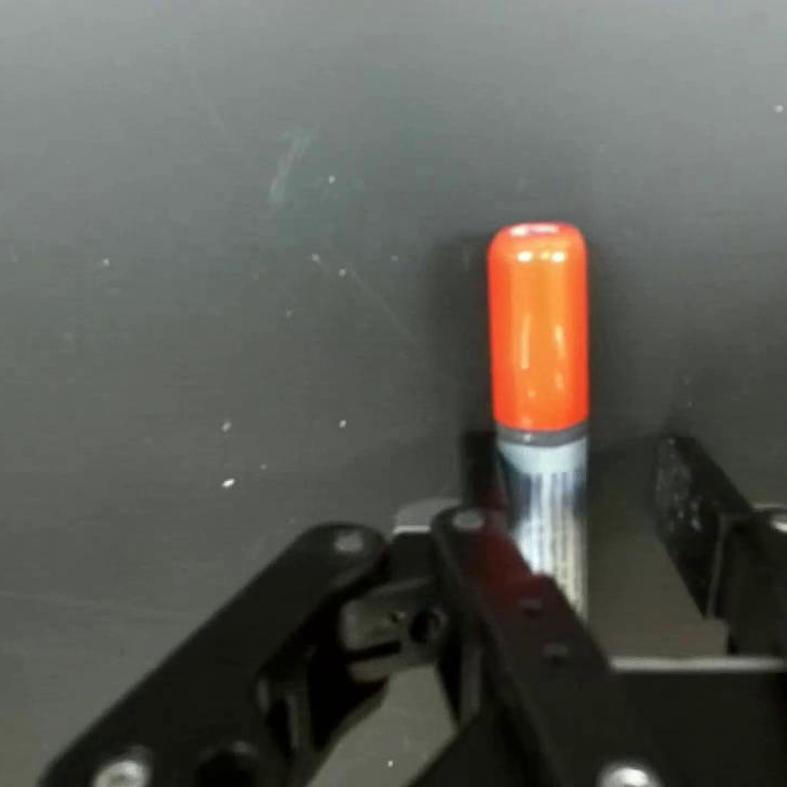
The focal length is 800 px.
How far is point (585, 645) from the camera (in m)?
0.091
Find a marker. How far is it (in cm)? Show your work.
Position in the image: (538, 304)
Opposite edges: (495, 420), (587, 418)
Size in pixels = sqrt((587 - 495)^2 + (420 - 418)^2) = 92 px
Physical size ≈ 1.7 cm
Distance = focal length * physical size / size in pixels = 800 * 1.7 / 92 = 14.8 cm
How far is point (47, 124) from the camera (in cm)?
14.5
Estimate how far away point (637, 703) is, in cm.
8.7
